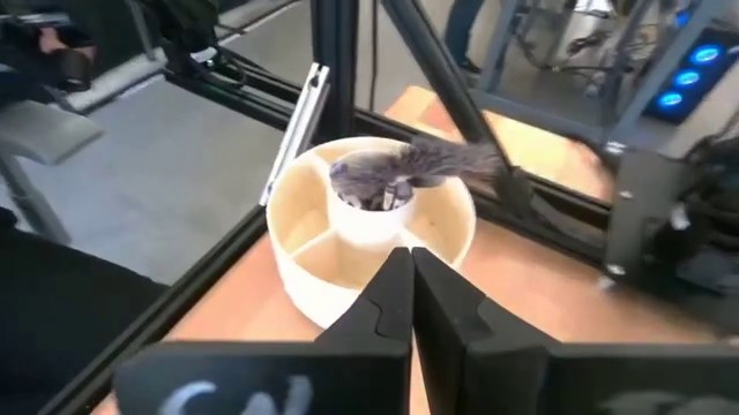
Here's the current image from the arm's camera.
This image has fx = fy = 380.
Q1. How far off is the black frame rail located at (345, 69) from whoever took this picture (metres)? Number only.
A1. 0.336

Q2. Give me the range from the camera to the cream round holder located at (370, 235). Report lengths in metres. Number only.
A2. 0.240

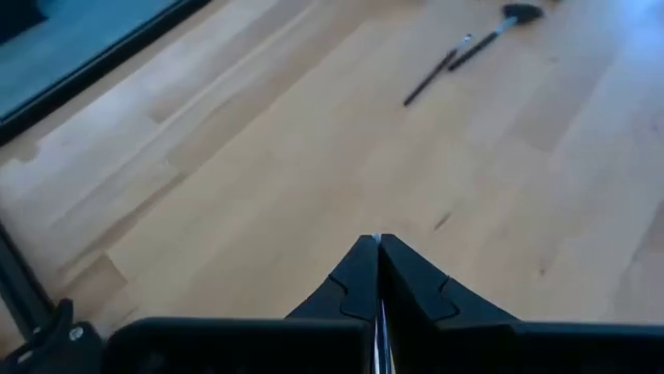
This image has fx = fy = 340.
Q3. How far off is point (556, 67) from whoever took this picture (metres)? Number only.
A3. 0.384

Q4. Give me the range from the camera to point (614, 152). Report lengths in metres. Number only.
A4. 0.323

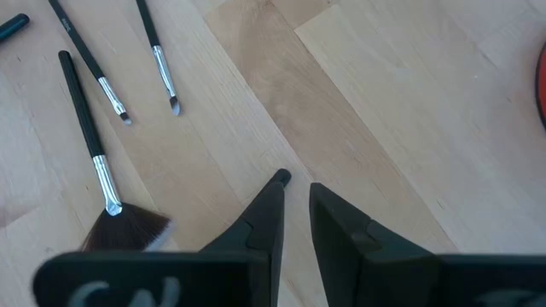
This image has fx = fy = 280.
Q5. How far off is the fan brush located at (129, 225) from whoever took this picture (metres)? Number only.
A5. 0.172

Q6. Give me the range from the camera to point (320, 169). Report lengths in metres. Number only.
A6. 0.175

